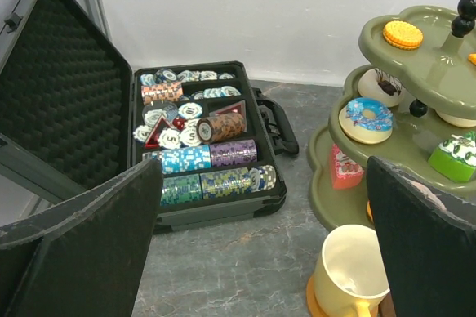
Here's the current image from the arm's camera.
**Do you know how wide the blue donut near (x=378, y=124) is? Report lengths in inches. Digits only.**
2.4

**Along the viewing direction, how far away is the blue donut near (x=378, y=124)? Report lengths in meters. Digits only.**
0.445

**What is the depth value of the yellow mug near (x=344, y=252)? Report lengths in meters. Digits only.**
0.399

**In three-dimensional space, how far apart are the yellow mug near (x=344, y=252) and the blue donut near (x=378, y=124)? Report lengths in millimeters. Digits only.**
160

